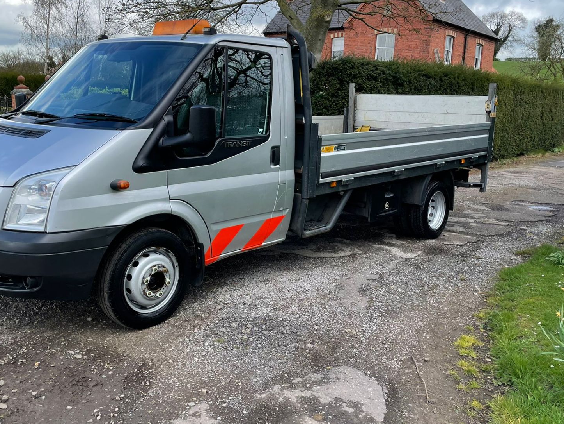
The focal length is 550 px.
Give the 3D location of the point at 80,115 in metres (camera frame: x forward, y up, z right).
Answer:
(4.10, 0.74, -1.55)

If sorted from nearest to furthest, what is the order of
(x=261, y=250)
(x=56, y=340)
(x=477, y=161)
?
(x=56, y=340), (x=261, y=250), (x=477, y=161)

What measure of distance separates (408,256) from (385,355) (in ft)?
8.86

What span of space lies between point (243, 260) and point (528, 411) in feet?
11.1

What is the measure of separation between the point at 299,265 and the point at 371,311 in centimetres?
132

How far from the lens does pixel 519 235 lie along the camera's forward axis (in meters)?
7.92

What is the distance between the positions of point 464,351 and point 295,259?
94.2 inches

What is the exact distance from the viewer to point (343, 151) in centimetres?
548

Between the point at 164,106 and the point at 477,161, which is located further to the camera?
the point at 477,161

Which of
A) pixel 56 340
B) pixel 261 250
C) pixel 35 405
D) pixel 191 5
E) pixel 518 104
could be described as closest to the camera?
pixel 35 405

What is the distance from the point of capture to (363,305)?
197 inches

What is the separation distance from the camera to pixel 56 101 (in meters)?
4.44

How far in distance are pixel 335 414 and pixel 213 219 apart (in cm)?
189

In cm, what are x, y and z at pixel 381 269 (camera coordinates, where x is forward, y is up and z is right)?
(607, -62, 108)

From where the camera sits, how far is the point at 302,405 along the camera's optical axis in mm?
3351

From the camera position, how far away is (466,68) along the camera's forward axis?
15850mm

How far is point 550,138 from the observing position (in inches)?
845

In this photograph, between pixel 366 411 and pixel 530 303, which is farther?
pixel 530 303

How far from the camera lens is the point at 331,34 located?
29.6 m

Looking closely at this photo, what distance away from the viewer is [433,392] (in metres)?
3.64

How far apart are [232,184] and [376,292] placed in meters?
1.81

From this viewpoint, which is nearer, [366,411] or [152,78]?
[366,411]

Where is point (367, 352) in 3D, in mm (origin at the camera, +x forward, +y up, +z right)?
(4106, -1026, 624)
